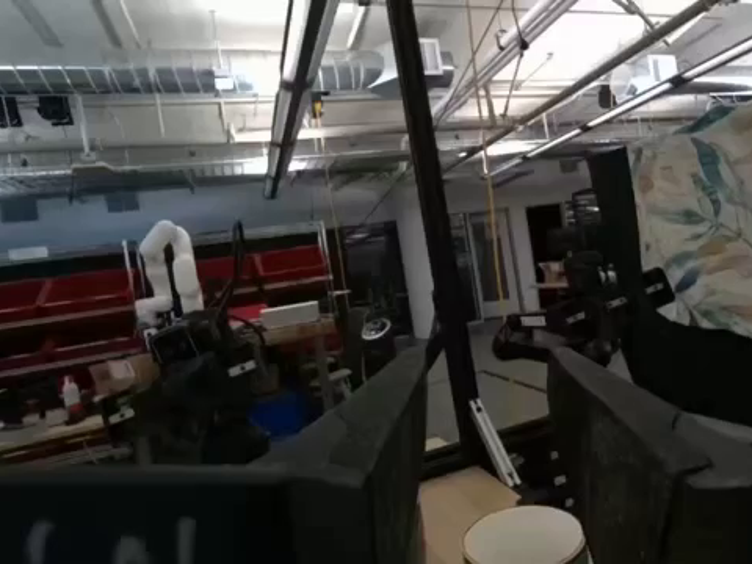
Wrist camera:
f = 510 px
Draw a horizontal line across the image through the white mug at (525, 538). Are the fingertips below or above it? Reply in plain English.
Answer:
The fingertips appear above the white mug at (525, 538) in the image.
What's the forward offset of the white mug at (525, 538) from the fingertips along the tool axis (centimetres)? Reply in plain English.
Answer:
The gripper's remaining advance to be level with the white mug at (525, 538) is 19.8 cm.
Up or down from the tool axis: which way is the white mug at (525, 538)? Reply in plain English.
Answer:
To aim directly at the white mug at (525, 538), the end effector must shift, in its own frame, down.
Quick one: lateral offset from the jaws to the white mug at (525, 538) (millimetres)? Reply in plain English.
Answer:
The lateral shift required before the jaws line up with the white mug at (525, 538) is 46 mm to the right.
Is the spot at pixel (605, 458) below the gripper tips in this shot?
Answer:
Yes.
